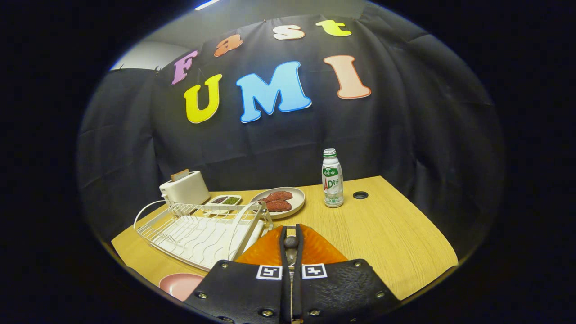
Answer this for the image: the white drink bottle seen at (332, 178) closer to the camera than the white toaster seen at (185, 188)?
=> yes
How far away from the viewer does the surface at (345, 66) sit, in millimeters? Roughly is fine. Just the number.
=> 477
For the surface at (204, 143) and the surface at (395, 252), how much farther from the camera is the first, in millimeters? Roughly is fine. Just the number.
=> 496
i need the depth for the surface at (231, 64)
Report lengths in millimeters. Roughly is fine. Just the number.
=> 536
Based on this photo, what's the distance between the white toaster seen at (185, 188) and the white drink bottle seen at (332, 178), in millimeters? Roughly is fine. Just the number.
=> 579
Estimate depth: the surface at (404, 162). Report lengths in millimeters. Roughly is fine. Just the number.
=> 577
